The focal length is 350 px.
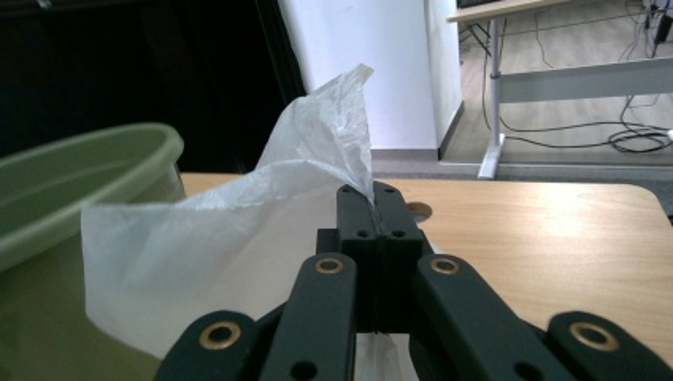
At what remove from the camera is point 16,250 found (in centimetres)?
15.1

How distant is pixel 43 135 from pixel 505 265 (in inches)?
54.28

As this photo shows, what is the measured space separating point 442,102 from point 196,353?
1998 millimetres

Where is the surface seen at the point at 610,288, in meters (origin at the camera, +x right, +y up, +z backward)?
(0.226, -0.081, -0.281)

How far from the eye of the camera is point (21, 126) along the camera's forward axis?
1.060 m

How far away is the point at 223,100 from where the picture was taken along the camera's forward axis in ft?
5.274

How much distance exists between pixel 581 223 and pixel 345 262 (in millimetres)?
379

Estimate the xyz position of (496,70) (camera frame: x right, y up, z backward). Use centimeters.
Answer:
(74.8, 55.8, -160.4)

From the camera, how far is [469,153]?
184.5cm

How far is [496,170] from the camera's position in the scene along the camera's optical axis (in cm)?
163.7

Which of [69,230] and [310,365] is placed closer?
[310,365]

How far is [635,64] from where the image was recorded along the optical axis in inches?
55.49

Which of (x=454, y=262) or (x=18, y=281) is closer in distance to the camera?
(x=454, y=262)

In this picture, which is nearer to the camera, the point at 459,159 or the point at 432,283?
the point at 432,283

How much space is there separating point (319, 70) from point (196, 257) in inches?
73.30

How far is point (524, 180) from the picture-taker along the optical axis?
5.011 feet

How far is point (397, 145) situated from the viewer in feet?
6.313

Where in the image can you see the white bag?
(262, 215)
